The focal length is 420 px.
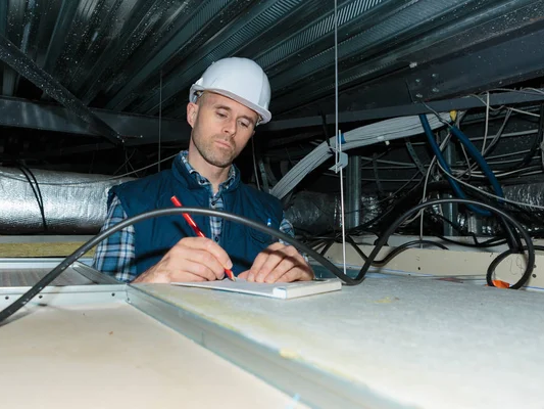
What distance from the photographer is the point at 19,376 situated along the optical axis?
12.5 inches

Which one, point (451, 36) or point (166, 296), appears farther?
point (451, 36)

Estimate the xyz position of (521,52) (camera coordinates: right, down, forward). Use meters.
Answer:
(0.70, -0.42, 1.18)

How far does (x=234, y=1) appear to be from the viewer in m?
1.06

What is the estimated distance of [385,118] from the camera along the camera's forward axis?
1610mm

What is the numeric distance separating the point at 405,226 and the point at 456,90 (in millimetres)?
924

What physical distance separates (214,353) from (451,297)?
32 cm

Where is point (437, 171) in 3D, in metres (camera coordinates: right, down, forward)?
(0.75, -0.15, 1.89)

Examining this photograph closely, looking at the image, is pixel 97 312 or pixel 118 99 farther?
pixel 118 99

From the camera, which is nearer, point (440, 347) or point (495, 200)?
point (440, 347)

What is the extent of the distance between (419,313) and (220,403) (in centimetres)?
24

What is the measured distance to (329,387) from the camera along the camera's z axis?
0.26m

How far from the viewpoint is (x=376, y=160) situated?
7.02ft

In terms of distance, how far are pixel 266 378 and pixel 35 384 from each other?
6.6 inches

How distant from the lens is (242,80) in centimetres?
126

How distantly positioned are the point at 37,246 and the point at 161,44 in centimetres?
94

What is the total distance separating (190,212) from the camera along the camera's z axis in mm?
519

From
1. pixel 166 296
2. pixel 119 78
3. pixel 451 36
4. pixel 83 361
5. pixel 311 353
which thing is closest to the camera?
pixel 311 353

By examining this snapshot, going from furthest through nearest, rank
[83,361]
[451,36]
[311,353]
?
[451,36]
[83,361]
[311,353]

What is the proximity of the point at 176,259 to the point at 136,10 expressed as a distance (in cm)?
74

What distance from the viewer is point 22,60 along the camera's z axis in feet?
3.81

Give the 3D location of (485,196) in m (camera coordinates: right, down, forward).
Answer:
(0.83, -0.03, 1.63)

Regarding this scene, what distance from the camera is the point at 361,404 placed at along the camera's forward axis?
24 cm
